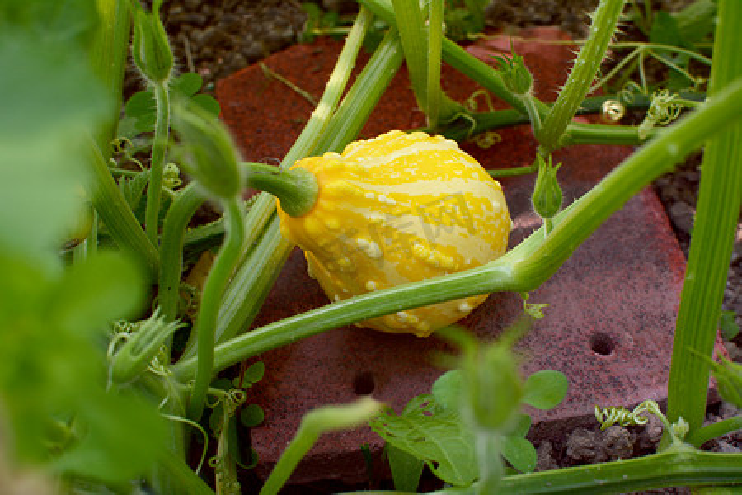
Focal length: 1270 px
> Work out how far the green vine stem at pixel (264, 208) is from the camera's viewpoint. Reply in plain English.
The distance from the camera to the green vine stem at pixel (264, 208) is 0.601 m.
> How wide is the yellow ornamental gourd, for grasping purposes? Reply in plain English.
The physical width of the yellow ornamental gourd comes out to 0.088 m.
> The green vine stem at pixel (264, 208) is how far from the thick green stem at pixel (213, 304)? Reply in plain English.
The Euclidean distance from the thick green stem at pixel (213, 304) to the green vine stem at pixel (264, 208) measures 0.148 m.
